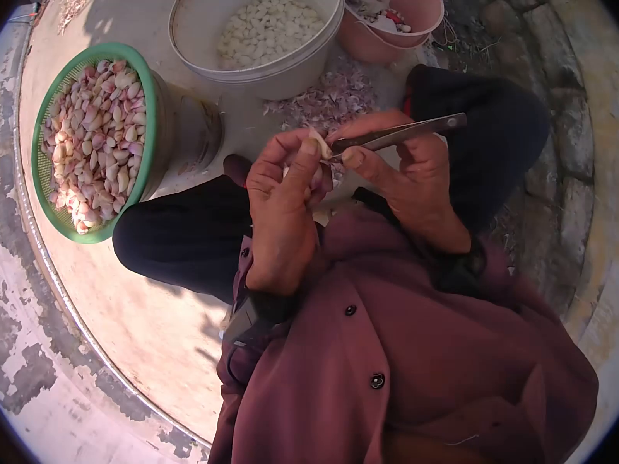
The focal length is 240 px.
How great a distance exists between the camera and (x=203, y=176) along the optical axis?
69.1 cm

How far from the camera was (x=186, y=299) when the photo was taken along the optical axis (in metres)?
0.889

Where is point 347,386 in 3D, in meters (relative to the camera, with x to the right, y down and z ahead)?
(0.028, 0.117, 0.150)

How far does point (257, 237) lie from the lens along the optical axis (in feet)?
0.670

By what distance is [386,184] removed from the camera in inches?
6.88

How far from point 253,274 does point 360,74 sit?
2.069 ft

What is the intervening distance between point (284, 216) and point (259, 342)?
159mm

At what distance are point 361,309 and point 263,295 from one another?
91 mm

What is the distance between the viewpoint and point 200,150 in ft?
1.742

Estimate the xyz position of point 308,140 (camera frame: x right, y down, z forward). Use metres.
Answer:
(-0.001, -0.077, 0.189)

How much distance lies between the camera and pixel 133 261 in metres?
0.288

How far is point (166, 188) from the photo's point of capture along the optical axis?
2.268ft

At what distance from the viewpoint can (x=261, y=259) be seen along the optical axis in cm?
20.5

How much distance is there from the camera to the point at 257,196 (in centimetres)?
20.3

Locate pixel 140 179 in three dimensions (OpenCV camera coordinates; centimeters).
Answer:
(-25.7, -7.7, 28.8)
